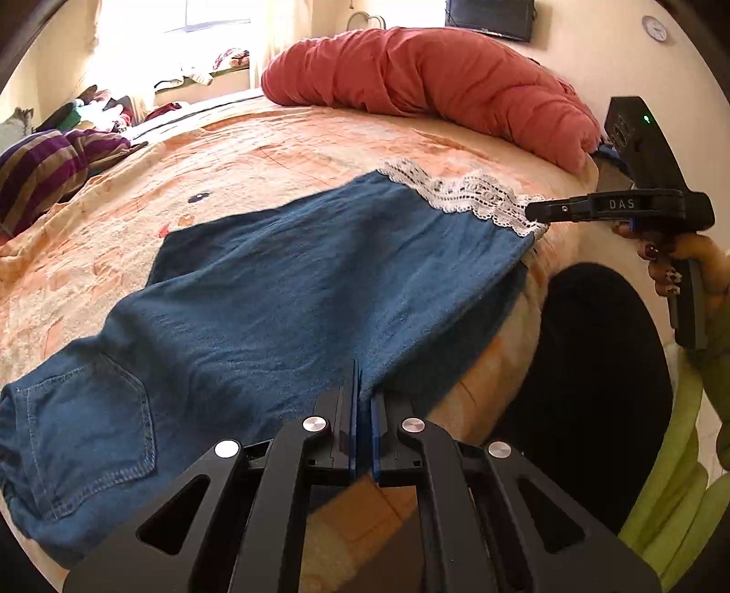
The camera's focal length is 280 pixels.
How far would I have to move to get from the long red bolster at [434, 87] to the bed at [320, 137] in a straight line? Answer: 365 mm
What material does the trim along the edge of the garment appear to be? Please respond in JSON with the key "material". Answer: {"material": "lace"}
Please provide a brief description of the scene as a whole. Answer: A blue garment with a pocket is spread over a patterned cover, with gripper jaws in the foreground and a second hand-held gripper at its far edge. Behind it lie a large rolled red bundle and assorted fabrics near a bright window. A screen and a round clock are mounted on the walls.
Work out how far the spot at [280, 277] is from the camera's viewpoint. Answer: 181 mm
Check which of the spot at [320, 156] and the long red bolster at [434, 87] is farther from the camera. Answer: the long red bolster at [434, 87]
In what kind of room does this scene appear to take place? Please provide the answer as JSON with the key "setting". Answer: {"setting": "bedroom"}
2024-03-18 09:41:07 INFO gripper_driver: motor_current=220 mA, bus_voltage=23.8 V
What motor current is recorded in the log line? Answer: 220 mA
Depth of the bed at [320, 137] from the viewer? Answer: 490 mm
